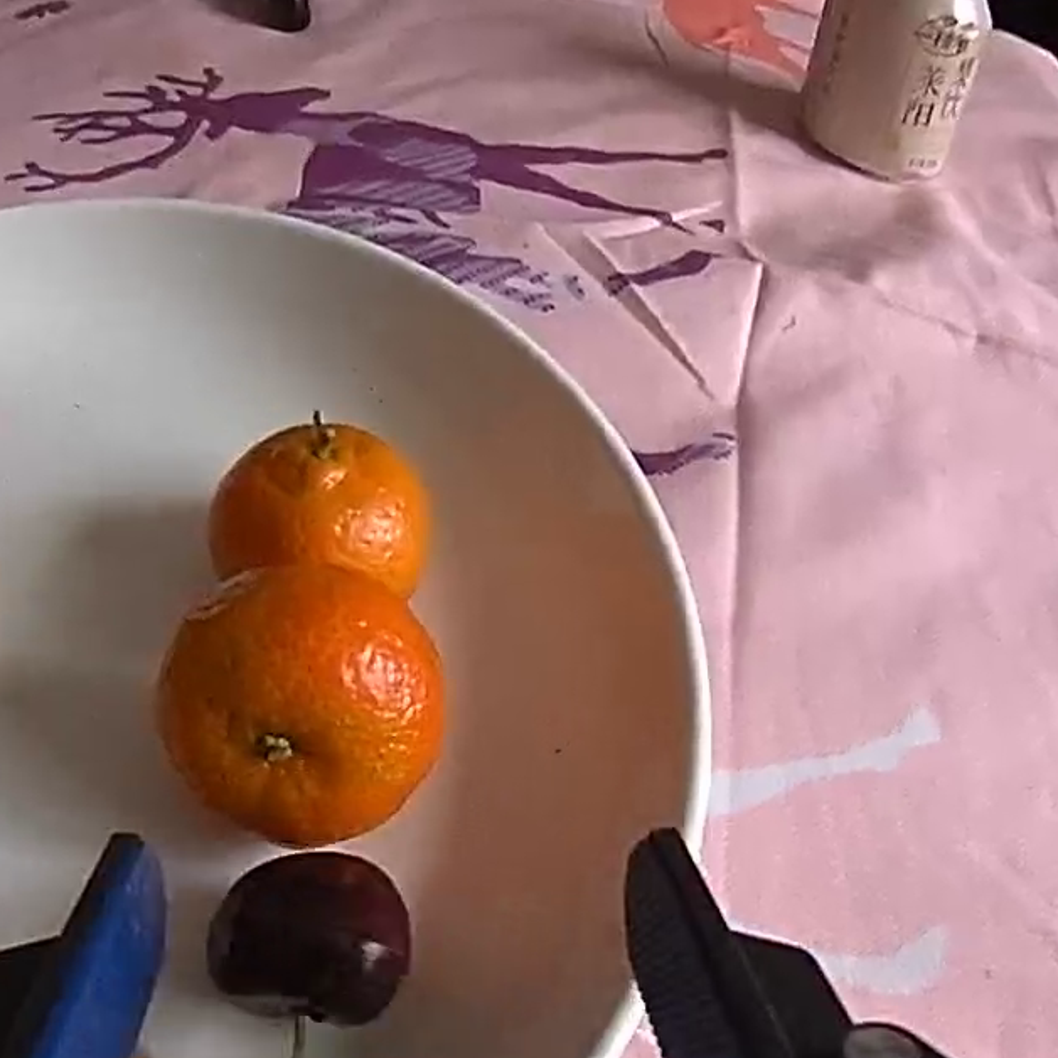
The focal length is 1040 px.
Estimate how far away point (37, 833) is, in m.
0.173
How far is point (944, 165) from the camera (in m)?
0.352
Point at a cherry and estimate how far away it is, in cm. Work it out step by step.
Pixel: (312, 939)
Edge pixels: (210, 920), (412, 949)
Span in the image = sqrt((412 - 210)^2 + (949 - 920)^2) = 204 px
Real span ≈ 3.0 cm
Distance = focal length * real span / span in the image = 1040 * 3.0 / 204 = 15.3 cm
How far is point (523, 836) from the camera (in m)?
0.166
